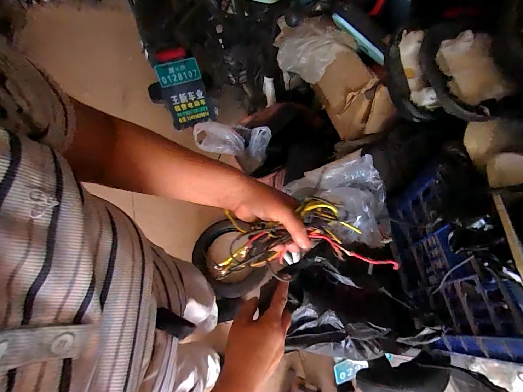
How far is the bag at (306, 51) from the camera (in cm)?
64.2
